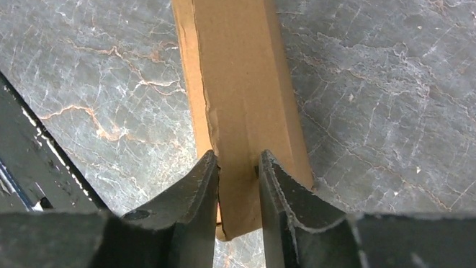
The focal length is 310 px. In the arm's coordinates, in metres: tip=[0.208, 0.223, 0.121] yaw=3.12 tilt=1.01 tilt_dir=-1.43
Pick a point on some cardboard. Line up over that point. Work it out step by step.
Cardboard: at (246, 122)
Going straight down, the gripper lands at: (238, 155)
Gap right in the image ~ 0.004 m
Gap up in the image ~ 0.016 m
Image right, in the arm's axes = (cos(yaw), sin(yaw)) = (cos(3.12), sin(3.12)) = (-1.000, 0.022)
Image up, in the arm's axes = (-sin(yaw), cos(yaw)) = (-0.022, -1.000)
Move = gap right * image right + gap up * image up = 0.004 * (-1.000, 0.022) + 0.016 * (-0.022, -1.000) = (-0.004, -0.016) m
Goal = tip + move = (0.208, 0.223) + (-0.004, -0.016) = (0.204, 0.207) m
Distance to move = sqrt((-0.004)**2 + (-0.016)**2) = 0.016 m
Lined up to begin with (within 0.02 m)? 0.016 < 0.02, so yes
